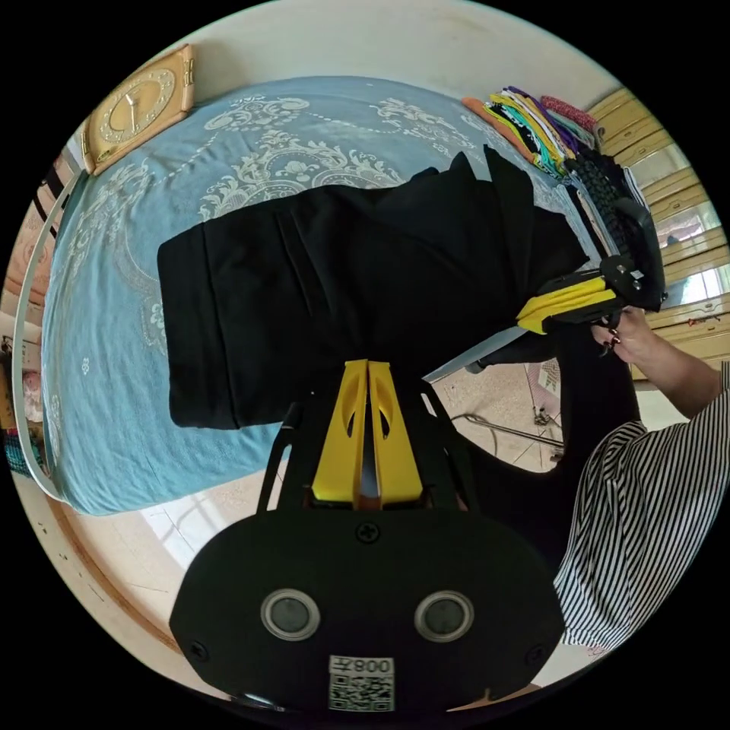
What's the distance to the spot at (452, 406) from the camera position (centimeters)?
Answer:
82.4 centimeters.
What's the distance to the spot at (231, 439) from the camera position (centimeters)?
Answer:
17.2 centimeters.
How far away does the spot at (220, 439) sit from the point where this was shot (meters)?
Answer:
0.168 meters.
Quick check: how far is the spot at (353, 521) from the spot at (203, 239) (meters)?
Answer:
0.251 meters.
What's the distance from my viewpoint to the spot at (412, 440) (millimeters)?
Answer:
78 millimeters.
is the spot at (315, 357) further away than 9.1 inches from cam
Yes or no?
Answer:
No.
